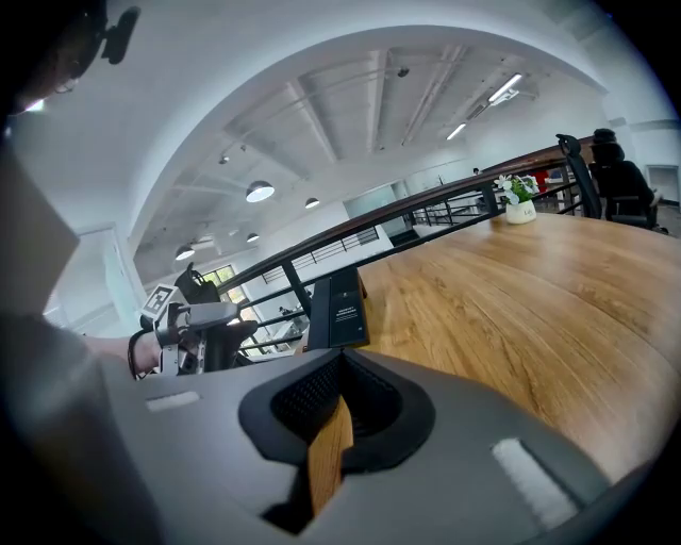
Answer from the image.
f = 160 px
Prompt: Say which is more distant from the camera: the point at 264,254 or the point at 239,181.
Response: The point at 264,254.

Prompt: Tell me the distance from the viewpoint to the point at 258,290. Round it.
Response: About 558 centimeters.

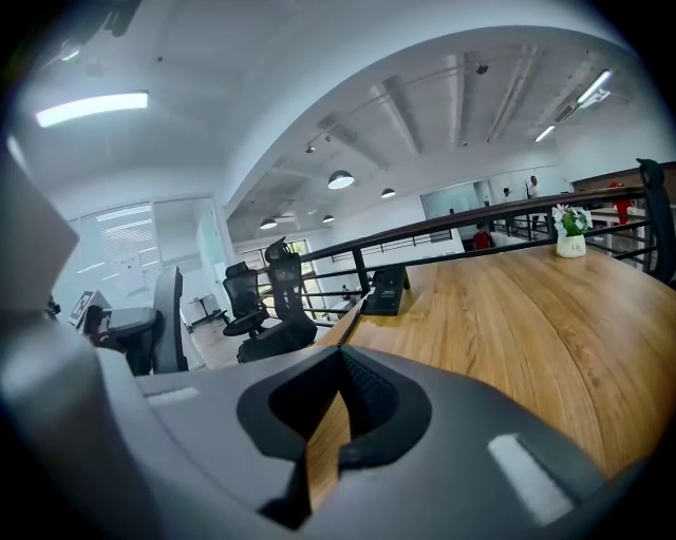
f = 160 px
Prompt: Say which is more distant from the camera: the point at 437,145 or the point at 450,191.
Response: The point at 450,191.

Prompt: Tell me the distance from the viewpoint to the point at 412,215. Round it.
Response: About 520 centimeters.

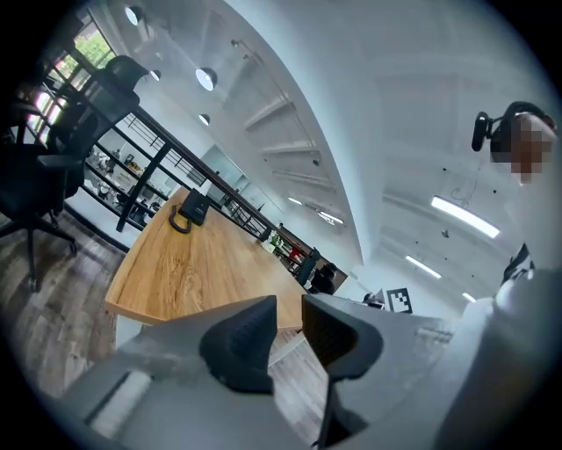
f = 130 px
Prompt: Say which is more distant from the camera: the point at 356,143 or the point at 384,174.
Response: The point at 384,174.

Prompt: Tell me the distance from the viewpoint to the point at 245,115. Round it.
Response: About 396 centimeters.

